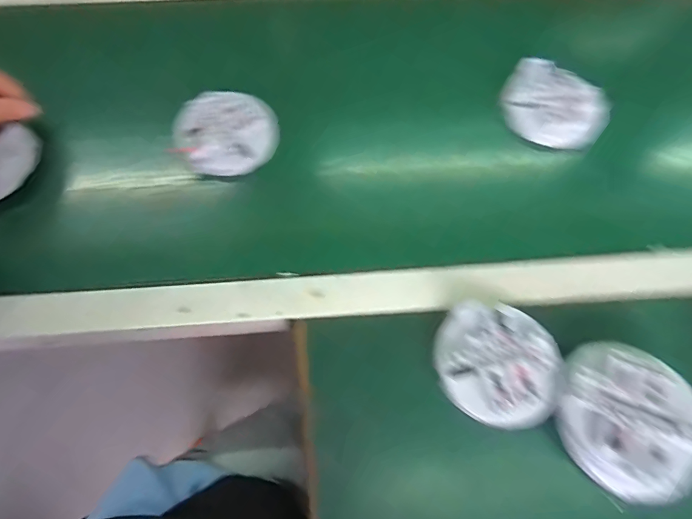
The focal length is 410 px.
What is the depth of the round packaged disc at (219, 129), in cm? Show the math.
Edges: (172, 134), (280, 134)
Actual size ≈ 11.8 cm
Size in the image = 280 − 172 = 108 px
Depth = focal length × actual size / size in the image = 410 × 11.8 / 108 = 44.8 cm
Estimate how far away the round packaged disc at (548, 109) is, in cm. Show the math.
Edges: (504, 82), (601, 134)
Actual size ≈ 12.6 cm
Size in the image = √((601 − 504)² + (134 − 82)²) = 110 px
Depth = focal length × actual size / size in the image = 410 × 12.6 / 110 = 47.0 cm
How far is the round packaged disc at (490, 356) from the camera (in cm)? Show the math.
Edges: (498, 302), (497, 428)
Actual size ≈ 11.1 cm
Size in the image = √((498 − 497)² + (428 − 302)²) = 126 px
Depth = focal length × actual size / size in the image = 410 × 11.1 / 126 = 36.1 cm
